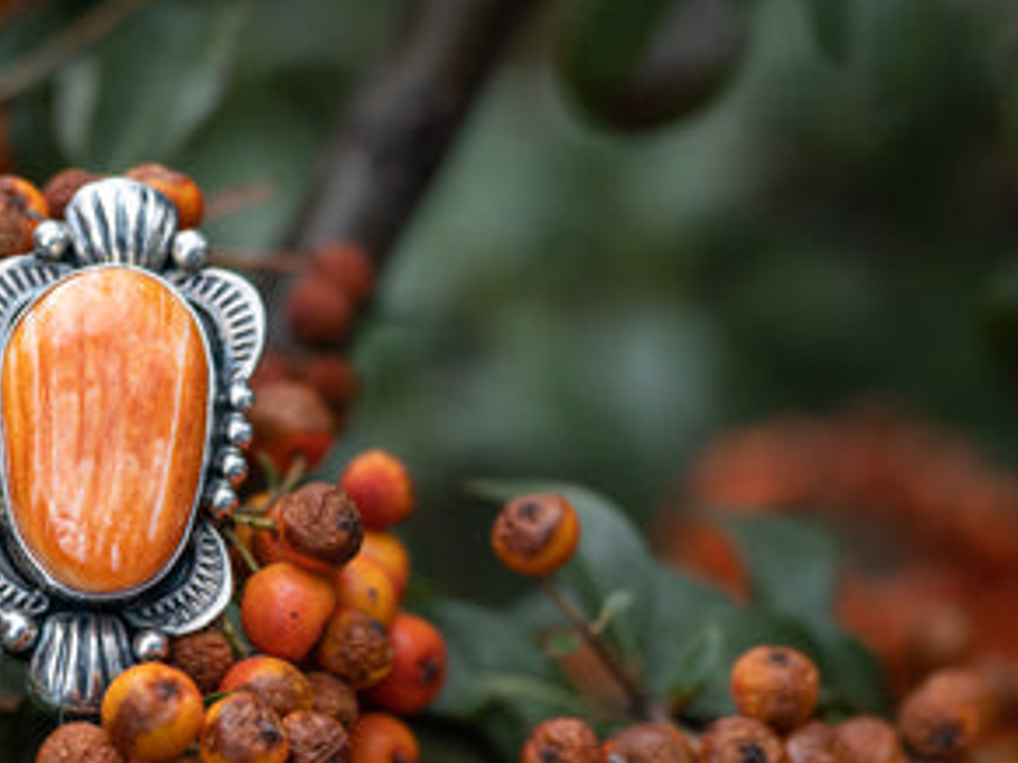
Query: distance from pixel (484, 701) to the orange gemstone @ (106, 428)? Answer in a sentence.
Result: I'd say 4.5 centimetres.
Query: Next, the distance between pixel (43, 40) and pixel (631, 456). Tell me briefly.
Result: approx 16.4 centimetres
Query: Next: pixel (43, 40) or the orange gemstone, which is closer to the camera? Tell me briefly.
Result: The orange gemstone, I think.
